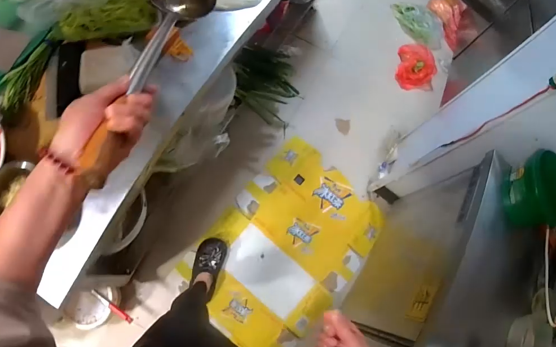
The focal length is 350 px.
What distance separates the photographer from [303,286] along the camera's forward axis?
146.3cm

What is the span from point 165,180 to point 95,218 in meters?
0.748

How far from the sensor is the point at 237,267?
1430 mm

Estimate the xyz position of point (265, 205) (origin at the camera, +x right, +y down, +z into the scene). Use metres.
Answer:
(-0.058, 0.146, 1.570)

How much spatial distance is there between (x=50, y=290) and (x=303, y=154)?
4.271 feet

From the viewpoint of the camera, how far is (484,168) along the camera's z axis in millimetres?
917

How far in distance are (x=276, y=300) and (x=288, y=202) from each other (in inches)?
17.63

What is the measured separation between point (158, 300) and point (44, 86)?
1.126m

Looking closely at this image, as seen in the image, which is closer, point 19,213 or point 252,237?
point 19,213

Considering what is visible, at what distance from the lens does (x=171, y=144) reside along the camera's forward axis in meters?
0.993

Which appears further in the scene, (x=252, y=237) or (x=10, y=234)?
(x=252, y=237)

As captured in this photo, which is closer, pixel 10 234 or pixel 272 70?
pixel 10 234

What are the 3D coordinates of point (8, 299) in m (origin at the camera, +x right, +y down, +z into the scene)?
(-0.235, 0.105, 0.223)

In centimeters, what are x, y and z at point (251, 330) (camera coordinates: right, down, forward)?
(-9.4, 64.6, 134.0)

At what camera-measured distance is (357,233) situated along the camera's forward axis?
1626 millimetres

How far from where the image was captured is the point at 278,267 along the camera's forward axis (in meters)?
1.465

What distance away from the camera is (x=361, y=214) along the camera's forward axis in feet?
5.482

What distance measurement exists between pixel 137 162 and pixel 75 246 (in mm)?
212

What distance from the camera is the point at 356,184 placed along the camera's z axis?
172.7 centimetres

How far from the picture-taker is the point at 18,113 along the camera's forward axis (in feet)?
1.997

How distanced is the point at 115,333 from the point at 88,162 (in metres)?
1.322
